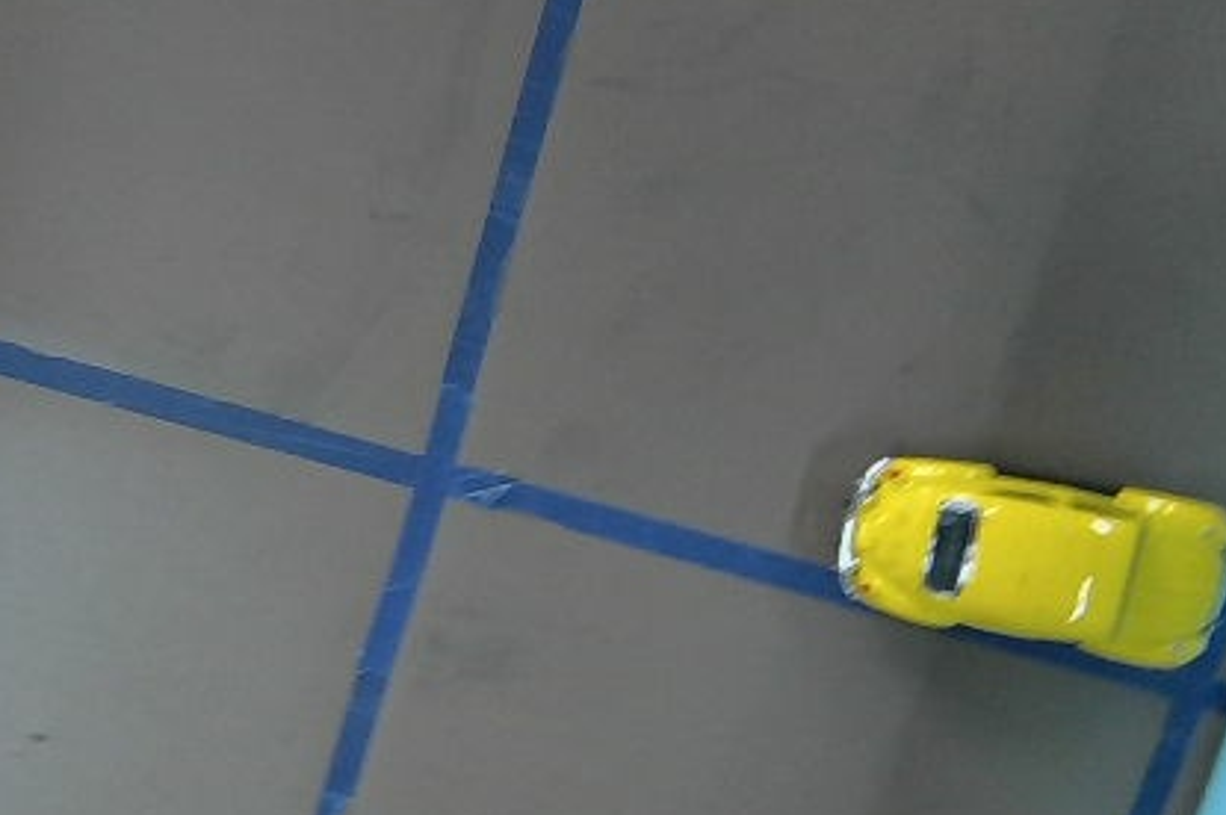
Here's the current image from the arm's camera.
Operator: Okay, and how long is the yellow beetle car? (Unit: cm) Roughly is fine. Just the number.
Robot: 10
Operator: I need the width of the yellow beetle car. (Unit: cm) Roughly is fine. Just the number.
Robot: 4
